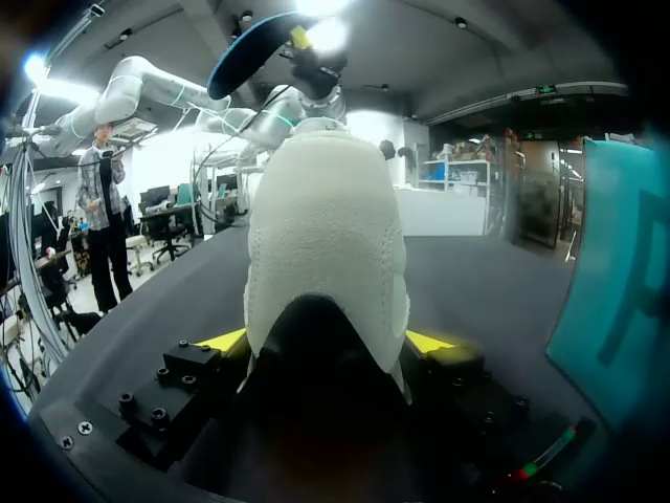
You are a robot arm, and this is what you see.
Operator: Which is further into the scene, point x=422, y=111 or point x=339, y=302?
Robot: point x=422, y=111
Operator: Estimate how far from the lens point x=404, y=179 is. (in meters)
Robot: 4.79m
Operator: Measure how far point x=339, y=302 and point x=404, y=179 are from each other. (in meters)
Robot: 5.35m
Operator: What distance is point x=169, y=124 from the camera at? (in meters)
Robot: 3.08m
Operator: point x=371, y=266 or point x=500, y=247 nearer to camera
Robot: point x=371, y=266
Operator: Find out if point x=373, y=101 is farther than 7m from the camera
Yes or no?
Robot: no
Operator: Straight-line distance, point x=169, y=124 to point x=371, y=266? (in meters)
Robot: 5.18m
